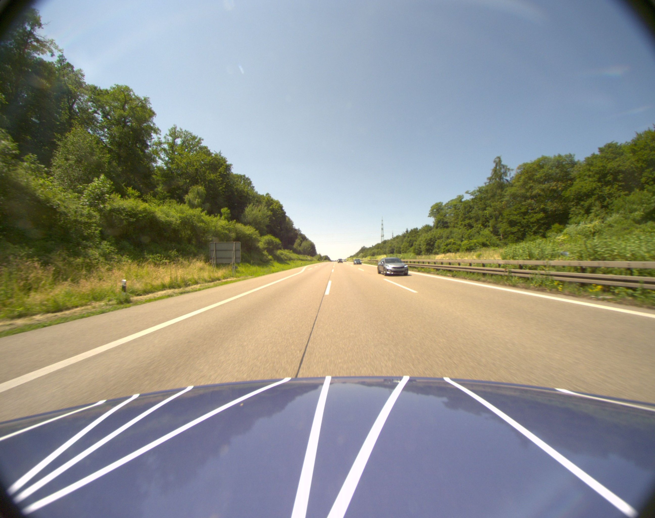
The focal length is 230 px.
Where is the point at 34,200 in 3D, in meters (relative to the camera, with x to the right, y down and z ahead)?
(-14.83, -3.08, 11.58)

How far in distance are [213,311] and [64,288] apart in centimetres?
665

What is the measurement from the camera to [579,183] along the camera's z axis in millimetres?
54063

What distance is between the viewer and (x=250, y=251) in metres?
41.7

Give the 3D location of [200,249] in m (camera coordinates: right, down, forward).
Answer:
(-14.81, -1.41, 26.54)

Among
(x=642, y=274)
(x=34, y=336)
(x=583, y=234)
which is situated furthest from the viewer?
(x=583, y=234)

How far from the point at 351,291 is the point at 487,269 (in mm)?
9075

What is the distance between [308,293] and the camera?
1127cm

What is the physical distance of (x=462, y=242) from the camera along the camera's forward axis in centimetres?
7384

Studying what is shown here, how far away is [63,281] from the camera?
32.8 ft

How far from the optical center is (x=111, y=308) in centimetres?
859

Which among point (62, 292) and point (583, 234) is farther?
point (583, 234)

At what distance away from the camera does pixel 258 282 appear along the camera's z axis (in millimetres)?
17610

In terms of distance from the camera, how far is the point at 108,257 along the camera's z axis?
551 inches

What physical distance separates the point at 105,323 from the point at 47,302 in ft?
11.7

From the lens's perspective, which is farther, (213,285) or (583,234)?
(583,234)

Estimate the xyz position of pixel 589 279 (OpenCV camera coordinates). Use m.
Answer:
(8.41, 0.56, 7.43)

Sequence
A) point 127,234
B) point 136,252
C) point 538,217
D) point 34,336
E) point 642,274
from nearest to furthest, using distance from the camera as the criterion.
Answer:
point 34,336 < point 642,274 < point 136,252 < point 127,234 < point 538,217

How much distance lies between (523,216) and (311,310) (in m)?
81.7

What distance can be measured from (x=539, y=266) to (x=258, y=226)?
200ft

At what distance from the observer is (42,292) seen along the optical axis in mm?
8914

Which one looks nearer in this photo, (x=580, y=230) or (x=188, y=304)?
(x=188, y=304)

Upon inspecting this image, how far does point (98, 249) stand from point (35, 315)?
9.23 metres
